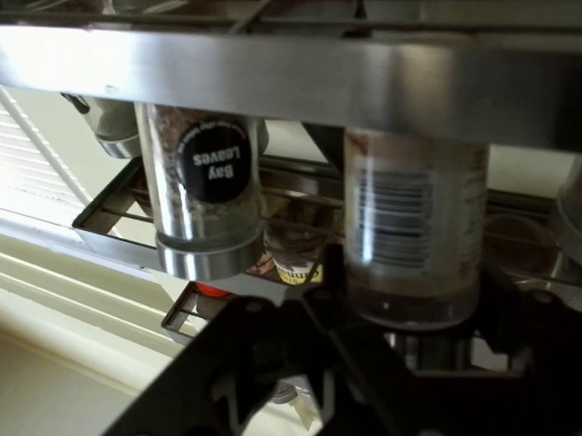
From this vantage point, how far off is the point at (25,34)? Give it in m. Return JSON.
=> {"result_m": 0.152}
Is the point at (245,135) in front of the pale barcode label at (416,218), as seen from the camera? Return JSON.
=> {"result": false}
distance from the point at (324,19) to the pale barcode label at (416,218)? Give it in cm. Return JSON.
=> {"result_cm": 5.7}
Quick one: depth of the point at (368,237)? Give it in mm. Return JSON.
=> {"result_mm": 124}
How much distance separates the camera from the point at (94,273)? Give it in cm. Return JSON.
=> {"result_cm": 91.0}
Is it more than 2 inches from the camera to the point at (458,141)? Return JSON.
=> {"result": true}
